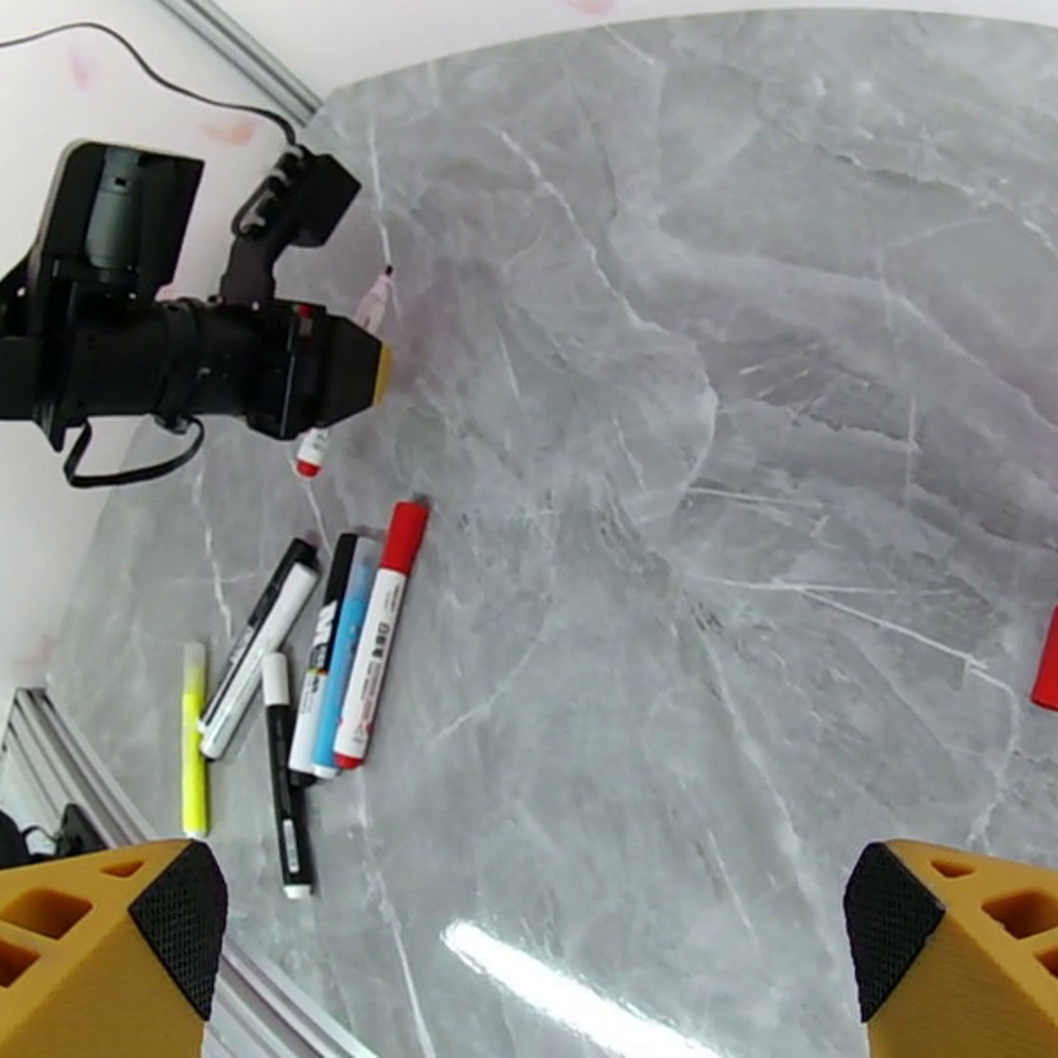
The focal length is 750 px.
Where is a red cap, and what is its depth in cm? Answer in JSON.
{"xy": [412, 514], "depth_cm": 39.8}
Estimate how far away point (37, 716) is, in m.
0.596
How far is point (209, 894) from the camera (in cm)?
8.7
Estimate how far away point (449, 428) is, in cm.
42.2
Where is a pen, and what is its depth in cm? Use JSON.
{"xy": [288, 802], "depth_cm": 37.6}
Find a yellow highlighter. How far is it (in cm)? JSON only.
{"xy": [195, 657], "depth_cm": 46.9}
